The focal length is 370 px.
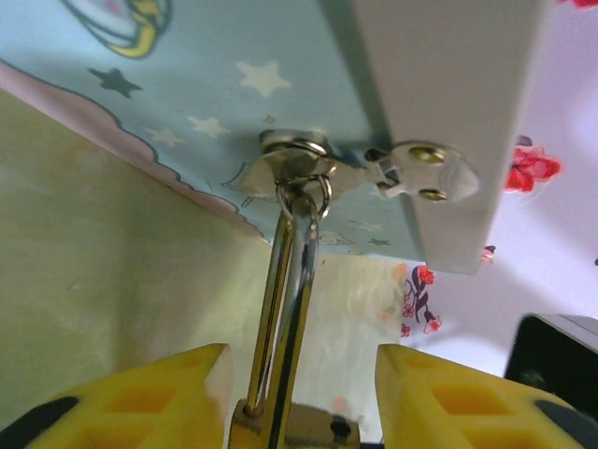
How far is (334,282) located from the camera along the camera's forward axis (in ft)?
0.730

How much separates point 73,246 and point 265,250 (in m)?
0.078

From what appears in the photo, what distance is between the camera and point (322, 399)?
8.59 inches

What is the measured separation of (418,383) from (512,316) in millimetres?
547

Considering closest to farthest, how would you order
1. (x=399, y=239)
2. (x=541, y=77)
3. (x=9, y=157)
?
(x=9, y=157), (x=399, y=239), (x=541, y=77)

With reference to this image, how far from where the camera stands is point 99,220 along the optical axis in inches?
3.01

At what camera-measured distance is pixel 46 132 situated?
2.58 inches

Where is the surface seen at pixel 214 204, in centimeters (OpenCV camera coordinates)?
(-2.4, -0.6, 10.4)

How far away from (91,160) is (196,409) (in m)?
0.052

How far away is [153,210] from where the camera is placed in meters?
0.090

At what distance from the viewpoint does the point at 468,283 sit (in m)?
0.550

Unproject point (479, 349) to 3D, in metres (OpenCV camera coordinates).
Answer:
(0.267, 0.184, 0.537)

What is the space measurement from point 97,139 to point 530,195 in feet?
1.933

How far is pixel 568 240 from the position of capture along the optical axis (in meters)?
0.505

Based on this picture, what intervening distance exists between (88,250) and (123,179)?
0.017m

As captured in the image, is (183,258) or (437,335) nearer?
(183,258)

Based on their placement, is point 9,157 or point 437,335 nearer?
point 9,157

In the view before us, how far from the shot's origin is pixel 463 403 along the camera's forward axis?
0.068 meters

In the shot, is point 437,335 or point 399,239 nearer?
point 399,239

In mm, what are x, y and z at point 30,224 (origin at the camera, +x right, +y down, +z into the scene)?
(-47, 0, 64)

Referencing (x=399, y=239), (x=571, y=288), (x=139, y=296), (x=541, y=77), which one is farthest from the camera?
(x=541, y=77)

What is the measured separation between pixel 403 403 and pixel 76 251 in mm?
71

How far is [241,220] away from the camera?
116 mm
